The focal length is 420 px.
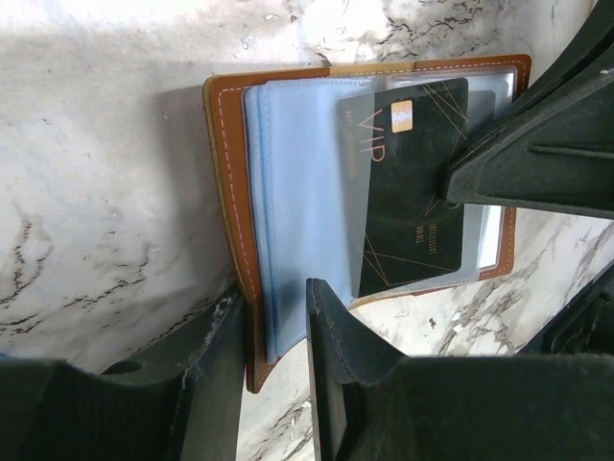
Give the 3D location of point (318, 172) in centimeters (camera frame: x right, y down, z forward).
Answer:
(0.4, -2.0, 14.2)

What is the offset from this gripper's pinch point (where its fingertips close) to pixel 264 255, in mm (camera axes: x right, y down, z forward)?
(-4, -13, -18)

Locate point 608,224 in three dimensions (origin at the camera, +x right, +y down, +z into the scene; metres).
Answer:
(0.299, -0.006, 0.413)

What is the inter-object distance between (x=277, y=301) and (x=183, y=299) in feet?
0.103

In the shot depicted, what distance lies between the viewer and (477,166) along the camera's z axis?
0.533 feet

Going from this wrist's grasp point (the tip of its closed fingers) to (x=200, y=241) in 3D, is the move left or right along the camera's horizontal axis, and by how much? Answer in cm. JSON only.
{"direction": "left", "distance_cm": 2.6}

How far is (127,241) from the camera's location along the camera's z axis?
12.2cm

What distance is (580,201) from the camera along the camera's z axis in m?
0.167

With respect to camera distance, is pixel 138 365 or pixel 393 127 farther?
pixel 393 127

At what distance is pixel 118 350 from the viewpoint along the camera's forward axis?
0.128 meters

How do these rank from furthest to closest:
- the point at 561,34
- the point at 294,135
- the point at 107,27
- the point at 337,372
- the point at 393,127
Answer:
the point at 561,34 > the point at 393,127 > the point at 294,135 > the point at 107,27 > the point at 337,372

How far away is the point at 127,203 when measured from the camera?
0.392 ft

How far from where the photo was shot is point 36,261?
10.8 centimetres

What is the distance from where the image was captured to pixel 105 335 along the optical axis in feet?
0.408

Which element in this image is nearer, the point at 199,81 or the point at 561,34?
the point at 199,81

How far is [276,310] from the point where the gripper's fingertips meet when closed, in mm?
10

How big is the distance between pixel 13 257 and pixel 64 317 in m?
0.022

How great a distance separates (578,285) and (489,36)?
0.292 metres

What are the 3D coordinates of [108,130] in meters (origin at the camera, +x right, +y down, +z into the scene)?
(-0.054, -0.027, 0.112)

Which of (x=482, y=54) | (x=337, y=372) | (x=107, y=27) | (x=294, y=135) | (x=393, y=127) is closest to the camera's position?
(x=337, y=372)

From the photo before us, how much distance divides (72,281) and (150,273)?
0.022m

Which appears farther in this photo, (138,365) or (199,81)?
(199,81)

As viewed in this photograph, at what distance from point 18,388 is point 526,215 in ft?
1.025

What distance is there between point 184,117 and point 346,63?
6.9 centimetres

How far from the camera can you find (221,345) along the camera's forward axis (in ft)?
0.293

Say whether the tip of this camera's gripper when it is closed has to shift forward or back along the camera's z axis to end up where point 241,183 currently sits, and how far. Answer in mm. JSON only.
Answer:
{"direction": "back", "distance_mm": 30}

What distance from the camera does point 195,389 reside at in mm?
65
